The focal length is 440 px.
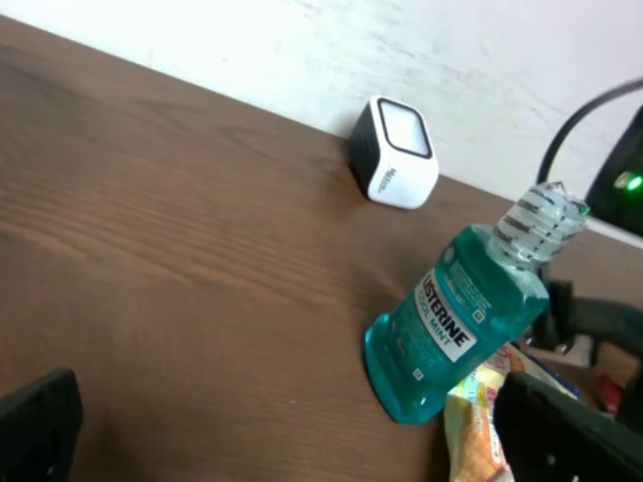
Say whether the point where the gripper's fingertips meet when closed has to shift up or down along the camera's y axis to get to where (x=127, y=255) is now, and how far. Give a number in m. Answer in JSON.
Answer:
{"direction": "up", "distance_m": 0.024}

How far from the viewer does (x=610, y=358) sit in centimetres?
50.8

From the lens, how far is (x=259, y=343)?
302 millimetres

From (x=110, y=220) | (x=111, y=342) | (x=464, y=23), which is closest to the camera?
(x=111, y=342)

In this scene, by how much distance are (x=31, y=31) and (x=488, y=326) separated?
22.24 inches

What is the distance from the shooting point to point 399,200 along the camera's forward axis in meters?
0.541

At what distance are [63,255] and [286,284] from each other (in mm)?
167

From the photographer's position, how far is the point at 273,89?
0.581 metres

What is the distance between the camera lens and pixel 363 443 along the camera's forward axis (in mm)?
281

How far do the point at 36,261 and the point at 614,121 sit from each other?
0.781 m

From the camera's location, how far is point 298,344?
31.7 centimetres

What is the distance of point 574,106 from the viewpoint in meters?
0.667

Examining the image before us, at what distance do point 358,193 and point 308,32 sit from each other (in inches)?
8.32

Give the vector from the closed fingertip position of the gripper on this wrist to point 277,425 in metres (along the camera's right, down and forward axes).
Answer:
(-0.018, 0.078, 0.168)

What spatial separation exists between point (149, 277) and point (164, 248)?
0.034 metres

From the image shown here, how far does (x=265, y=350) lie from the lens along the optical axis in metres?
0.300

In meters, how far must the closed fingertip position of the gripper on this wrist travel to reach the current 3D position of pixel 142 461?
0.164

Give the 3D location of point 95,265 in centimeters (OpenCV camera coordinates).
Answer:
(-15.5, 1.7, 28.6)

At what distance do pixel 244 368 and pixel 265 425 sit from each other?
39 mm

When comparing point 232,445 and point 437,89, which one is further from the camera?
point 437,89

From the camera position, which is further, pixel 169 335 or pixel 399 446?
pixel 399 446

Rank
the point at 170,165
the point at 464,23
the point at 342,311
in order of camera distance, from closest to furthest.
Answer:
the point at 342,311 < the point at 170,165 < the point at 464,23

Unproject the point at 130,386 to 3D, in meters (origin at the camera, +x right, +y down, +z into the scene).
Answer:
(-0.108, 0.083, 0.238)

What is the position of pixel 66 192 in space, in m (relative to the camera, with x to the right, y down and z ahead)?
(-0.198, -0.038, 0.321)

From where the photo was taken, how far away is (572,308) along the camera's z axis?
10.35 inches

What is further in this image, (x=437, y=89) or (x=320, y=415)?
(x=437, y=89)

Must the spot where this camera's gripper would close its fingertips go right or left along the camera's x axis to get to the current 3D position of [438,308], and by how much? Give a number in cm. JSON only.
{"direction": "right", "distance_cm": 8.0}
